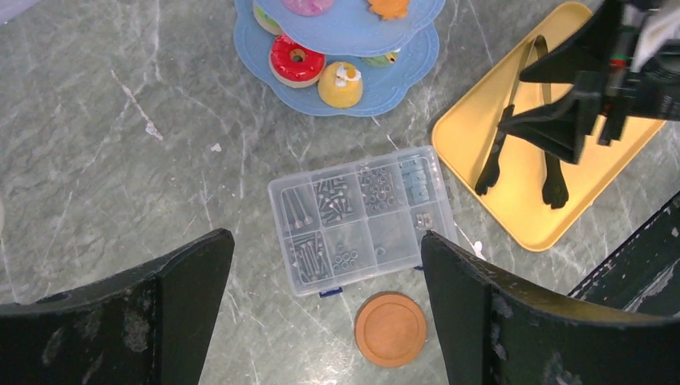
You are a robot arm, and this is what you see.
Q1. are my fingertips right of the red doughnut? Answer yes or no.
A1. Yes.

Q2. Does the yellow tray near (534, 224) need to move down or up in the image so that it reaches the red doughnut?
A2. Up.

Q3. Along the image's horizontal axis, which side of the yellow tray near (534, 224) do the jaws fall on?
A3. Left.

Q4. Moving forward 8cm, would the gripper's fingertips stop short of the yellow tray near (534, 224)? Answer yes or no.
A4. Yes.

